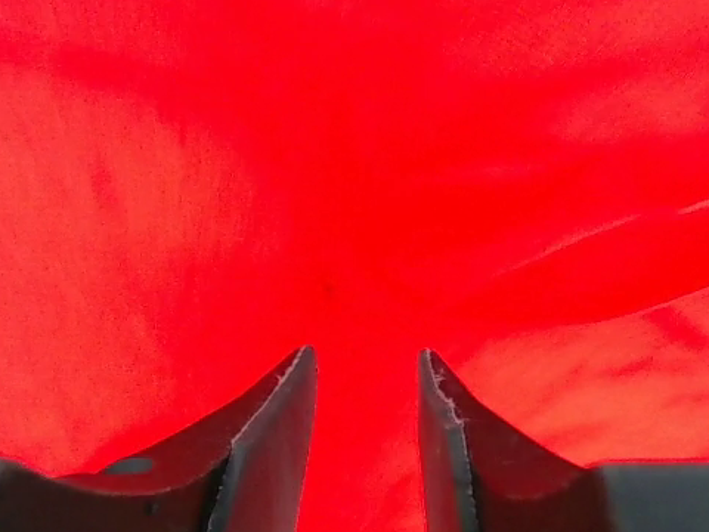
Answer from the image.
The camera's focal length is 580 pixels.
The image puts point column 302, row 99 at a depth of 193 millimetres.
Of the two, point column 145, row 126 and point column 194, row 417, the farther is point column 194, row 417.
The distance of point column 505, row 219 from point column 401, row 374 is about 71 millimetres.
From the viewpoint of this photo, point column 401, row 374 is 220 millimetres away.
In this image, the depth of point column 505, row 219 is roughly 197 millimetres.
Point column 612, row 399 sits 217 millimetres from the camera.
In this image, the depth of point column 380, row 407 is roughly 225 millimetres.
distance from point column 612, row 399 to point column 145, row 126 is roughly 197 millimetres
